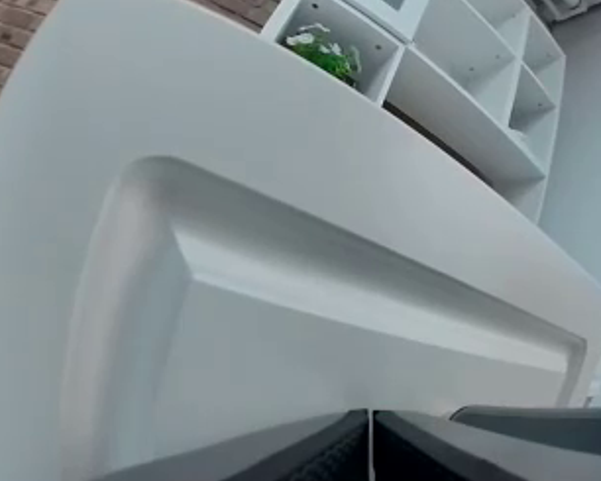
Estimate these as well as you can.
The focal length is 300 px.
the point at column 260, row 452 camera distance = 3.0 in
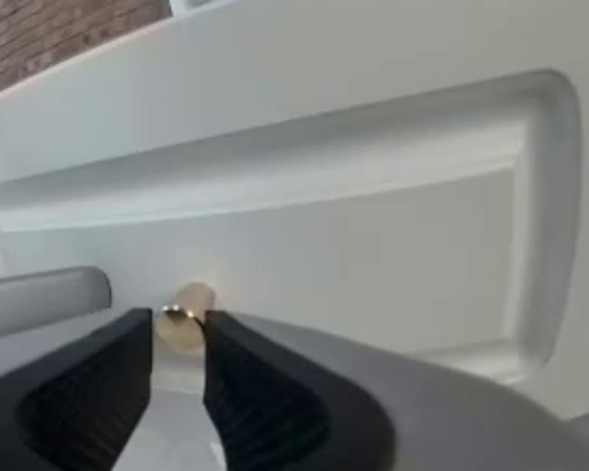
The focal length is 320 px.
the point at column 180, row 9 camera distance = 22.3 in
